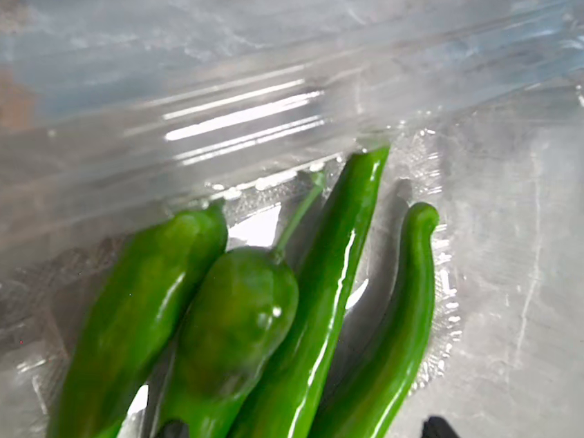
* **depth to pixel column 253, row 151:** 13.6 cm
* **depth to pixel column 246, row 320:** 10.8 cm
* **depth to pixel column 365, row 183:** 14.2 cm
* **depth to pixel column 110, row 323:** 11.4 cm
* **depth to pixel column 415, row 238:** 15.4 cm
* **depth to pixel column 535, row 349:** 21.1 cm
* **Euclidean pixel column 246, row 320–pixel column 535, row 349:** 16.3 cm
